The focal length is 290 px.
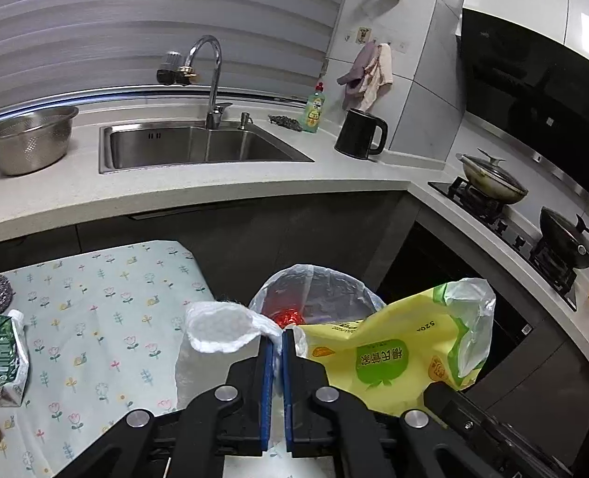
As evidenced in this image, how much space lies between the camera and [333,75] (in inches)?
45.55

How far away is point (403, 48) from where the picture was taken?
0.858m

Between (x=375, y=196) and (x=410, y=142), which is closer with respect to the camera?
(x=375, y=196)

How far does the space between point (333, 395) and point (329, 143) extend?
1090mm

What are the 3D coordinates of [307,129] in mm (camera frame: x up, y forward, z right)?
(454, 1128, 59)

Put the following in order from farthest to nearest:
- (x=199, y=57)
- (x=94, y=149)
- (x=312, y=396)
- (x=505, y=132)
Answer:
(x=505, y=132) → (x=199, y=57) → (x=94, y=149) → (x=312, y=396)

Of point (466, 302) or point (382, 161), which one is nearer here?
point (466, 302)

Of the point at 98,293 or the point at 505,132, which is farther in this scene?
the point at 505,132

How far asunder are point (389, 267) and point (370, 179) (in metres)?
0.442

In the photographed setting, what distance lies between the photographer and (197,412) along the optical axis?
6.5cm

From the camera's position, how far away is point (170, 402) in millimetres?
250

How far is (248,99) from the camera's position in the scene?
1092mm

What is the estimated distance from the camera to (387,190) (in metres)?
0.943

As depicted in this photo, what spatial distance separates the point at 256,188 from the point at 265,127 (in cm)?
53.0

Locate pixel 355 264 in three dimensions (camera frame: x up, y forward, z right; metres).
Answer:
(-0.100, 1.128, 0.246)

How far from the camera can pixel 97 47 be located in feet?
2.038

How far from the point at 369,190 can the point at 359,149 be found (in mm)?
207

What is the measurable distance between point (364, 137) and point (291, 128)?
311 mm

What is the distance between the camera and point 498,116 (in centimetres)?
100.9

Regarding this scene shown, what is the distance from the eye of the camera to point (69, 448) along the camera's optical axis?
160 millimetres

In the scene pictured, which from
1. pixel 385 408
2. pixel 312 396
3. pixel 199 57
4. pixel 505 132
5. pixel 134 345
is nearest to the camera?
pixel 312 396

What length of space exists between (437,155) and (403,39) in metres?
0.618

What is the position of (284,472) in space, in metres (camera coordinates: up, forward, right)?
(-0.232, 0.217, -0.006)
